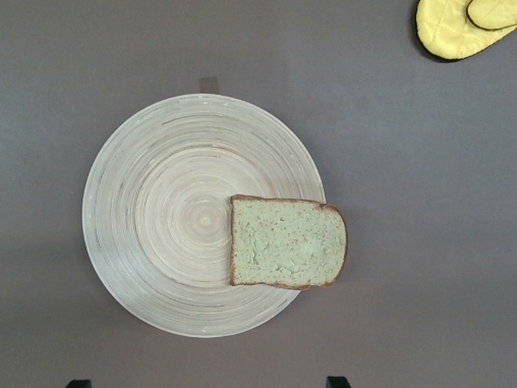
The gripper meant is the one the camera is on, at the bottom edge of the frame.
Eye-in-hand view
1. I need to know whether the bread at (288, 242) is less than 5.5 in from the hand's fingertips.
No
